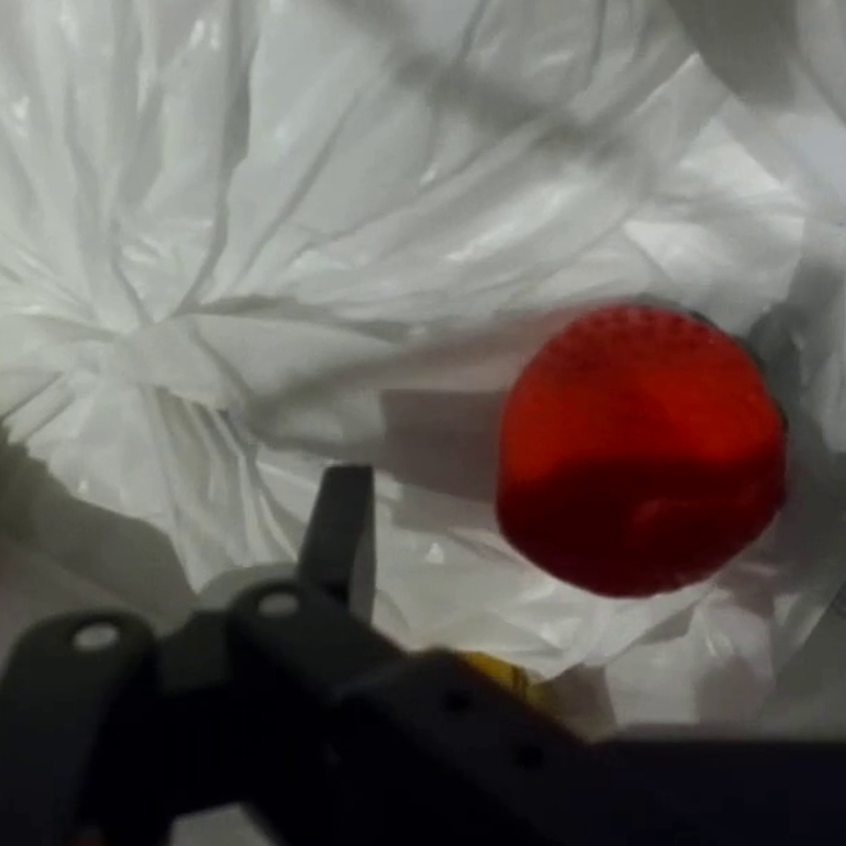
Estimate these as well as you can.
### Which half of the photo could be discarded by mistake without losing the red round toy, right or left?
left

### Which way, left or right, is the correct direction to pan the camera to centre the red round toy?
right

